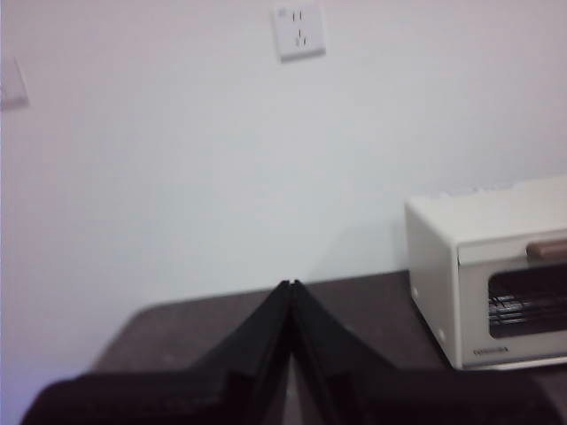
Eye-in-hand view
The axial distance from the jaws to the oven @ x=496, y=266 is 11.8 inches.
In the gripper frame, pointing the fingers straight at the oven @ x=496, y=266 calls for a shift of 9.1 inches to the right and 5.7 inches down.
